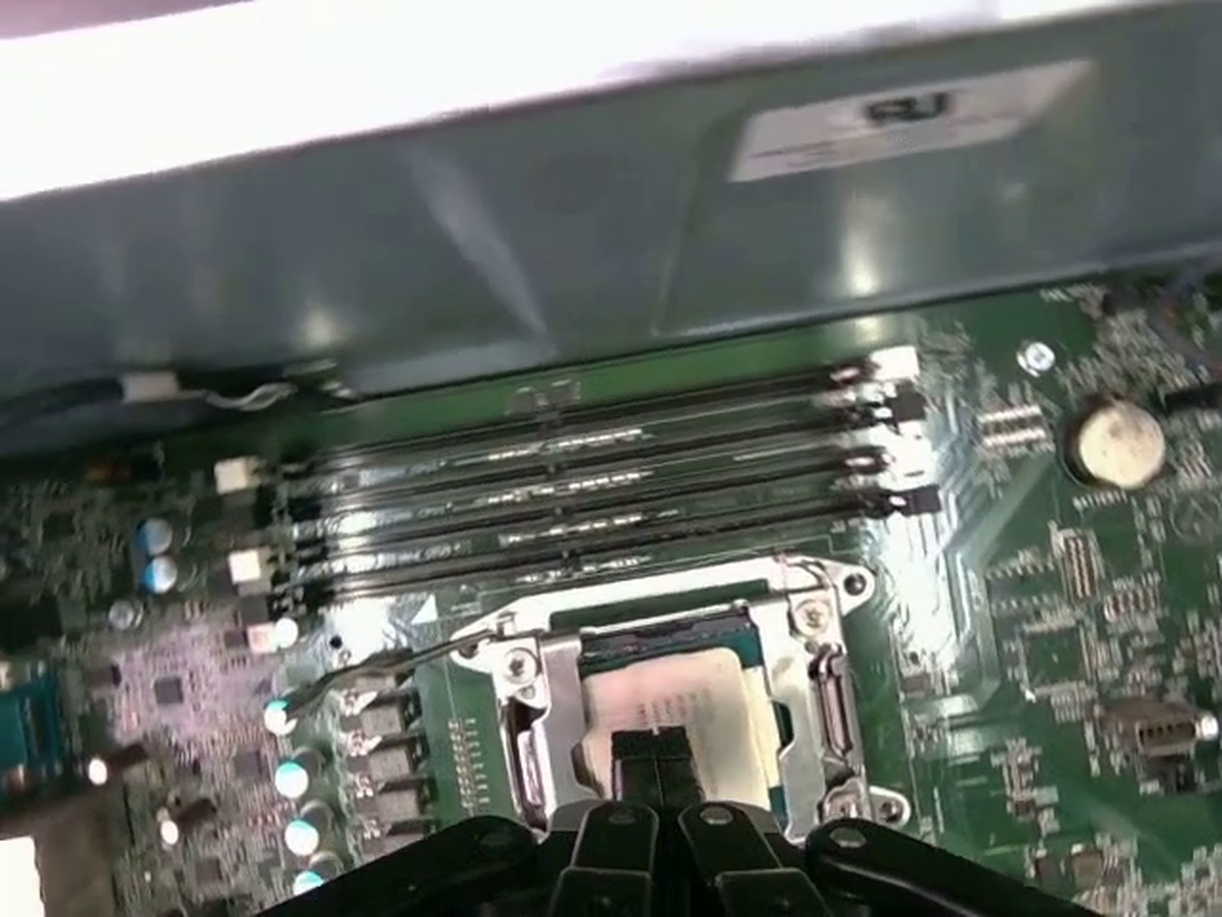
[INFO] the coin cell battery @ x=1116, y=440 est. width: 22 mm
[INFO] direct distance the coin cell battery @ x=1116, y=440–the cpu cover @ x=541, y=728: 150 mm
